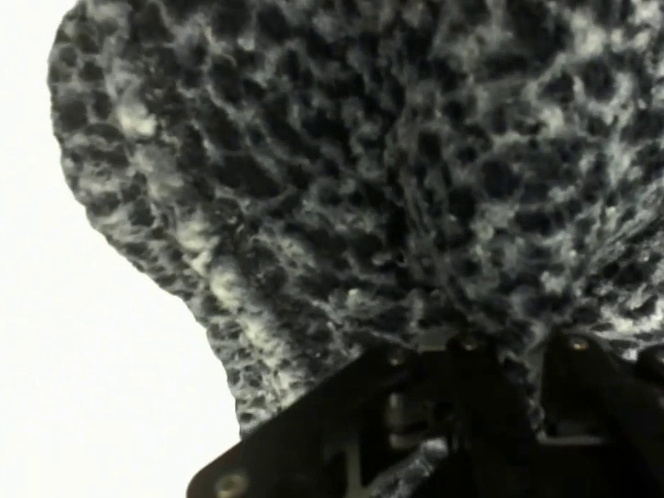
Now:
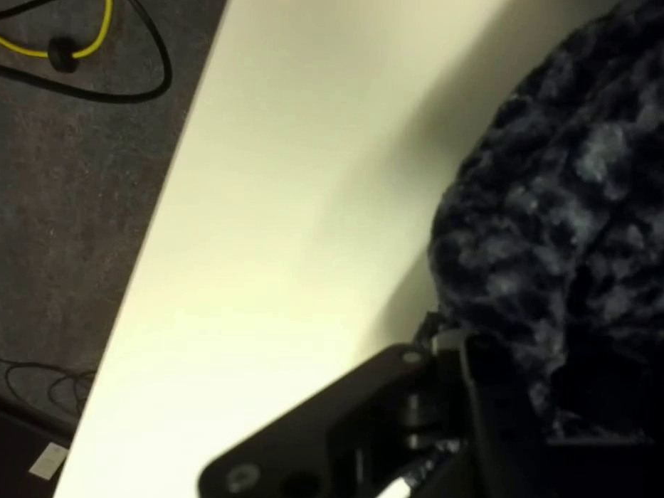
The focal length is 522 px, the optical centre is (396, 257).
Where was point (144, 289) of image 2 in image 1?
out of view
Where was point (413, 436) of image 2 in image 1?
on the gripper
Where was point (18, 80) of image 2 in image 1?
out of view
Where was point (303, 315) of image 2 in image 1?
out of view
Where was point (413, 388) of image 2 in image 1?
on the gripper
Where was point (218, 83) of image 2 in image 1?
out of view
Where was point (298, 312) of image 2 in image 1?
out of view
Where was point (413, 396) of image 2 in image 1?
on the gripper
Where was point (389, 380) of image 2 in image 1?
on the gripper
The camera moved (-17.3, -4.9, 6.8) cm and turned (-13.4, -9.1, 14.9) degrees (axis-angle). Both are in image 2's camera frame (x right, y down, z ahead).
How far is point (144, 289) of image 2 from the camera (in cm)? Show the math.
Same point in image 1: out of view, so can't triangulate
Depth ≈ 23.8 cm
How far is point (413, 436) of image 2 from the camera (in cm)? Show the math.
Same point in image 1: it moves with the camera, so can't triangulate
Depth ≈ 12.4 cm
